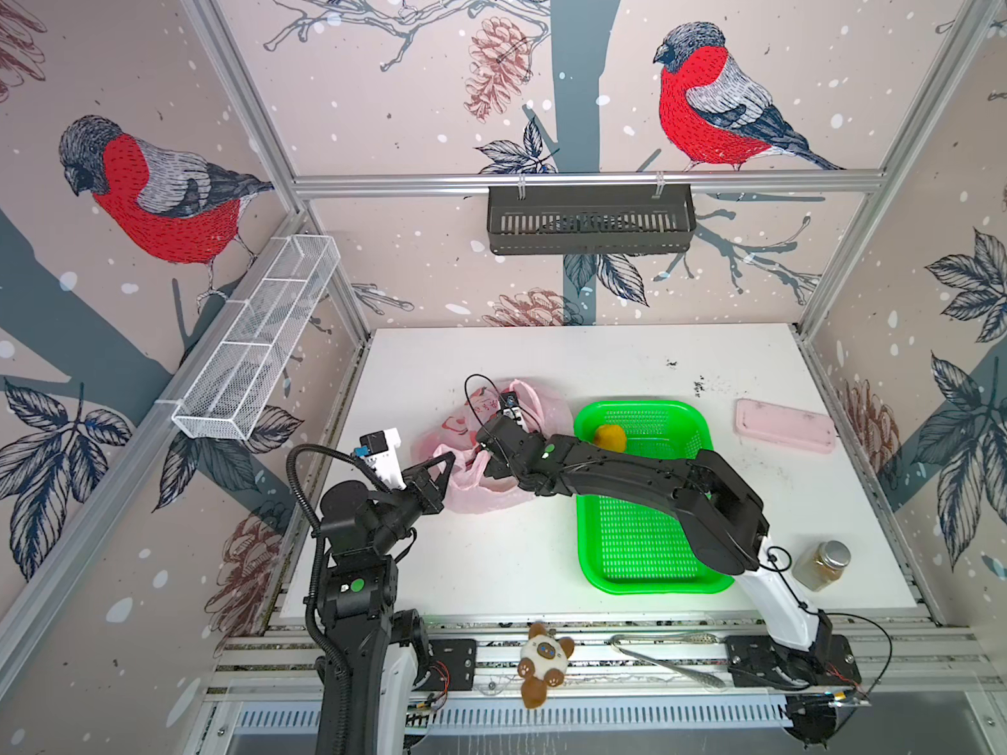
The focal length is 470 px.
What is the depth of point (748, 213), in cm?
105.2
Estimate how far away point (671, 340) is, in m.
1.23
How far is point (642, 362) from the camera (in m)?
1.19
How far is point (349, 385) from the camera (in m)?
1.21
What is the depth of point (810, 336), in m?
1.28
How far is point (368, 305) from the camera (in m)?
1.24
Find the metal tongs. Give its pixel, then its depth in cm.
(615, 641), 77.1 cm
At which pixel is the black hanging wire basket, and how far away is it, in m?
(522, 219), 0.974 m
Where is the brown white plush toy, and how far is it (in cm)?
(545, 658), 72.5 cm
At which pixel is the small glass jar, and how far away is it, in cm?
(826, 565), 75.3 cm
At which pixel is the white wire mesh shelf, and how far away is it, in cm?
(233, 383), 73.4 cm
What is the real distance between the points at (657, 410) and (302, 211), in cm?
86.0
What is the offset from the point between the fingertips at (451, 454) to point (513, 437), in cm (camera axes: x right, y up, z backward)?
10.6, 3.7, 5.6
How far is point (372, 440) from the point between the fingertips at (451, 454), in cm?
13.6
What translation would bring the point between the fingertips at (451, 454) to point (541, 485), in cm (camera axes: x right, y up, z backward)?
15.0, -2.6, 9.8
